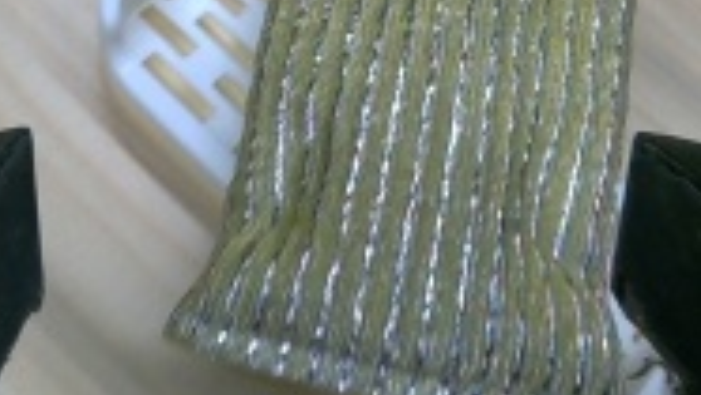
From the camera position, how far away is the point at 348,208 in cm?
16.5

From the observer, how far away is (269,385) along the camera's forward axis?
7.33 inches

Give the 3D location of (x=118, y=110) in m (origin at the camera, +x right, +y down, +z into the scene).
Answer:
(-0.058, -0.022, 0.200)

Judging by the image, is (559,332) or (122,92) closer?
(559,332)

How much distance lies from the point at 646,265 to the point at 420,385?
7.0 centimetres

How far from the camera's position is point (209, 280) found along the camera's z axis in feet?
0.529

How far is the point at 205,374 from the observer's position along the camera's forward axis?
18.4 cm

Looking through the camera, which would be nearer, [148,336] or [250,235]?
[250,235]

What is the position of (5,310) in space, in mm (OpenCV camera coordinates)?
(-37, 12, 84)

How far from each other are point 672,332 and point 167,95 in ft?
0.415

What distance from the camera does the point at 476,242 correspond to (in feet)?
0.548

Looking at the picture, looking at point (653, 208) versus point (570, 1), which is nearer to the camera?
point (653, 208)

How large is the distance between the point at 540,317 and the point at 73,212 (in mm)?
106

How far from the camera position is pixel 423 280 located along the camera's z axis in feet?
0.534

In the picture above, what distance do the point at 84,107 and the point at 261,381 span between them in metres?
0.079

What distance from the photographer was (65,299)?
182 millimetres

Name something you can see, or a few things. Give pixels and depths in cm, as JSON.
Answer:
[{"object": "white rack", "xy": [186, 31], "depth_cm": 19.6}, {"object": "gold-and-silver striped sponge", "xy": [427, 129], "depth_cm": 17.2}]

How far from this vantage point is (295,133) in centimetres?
16.8
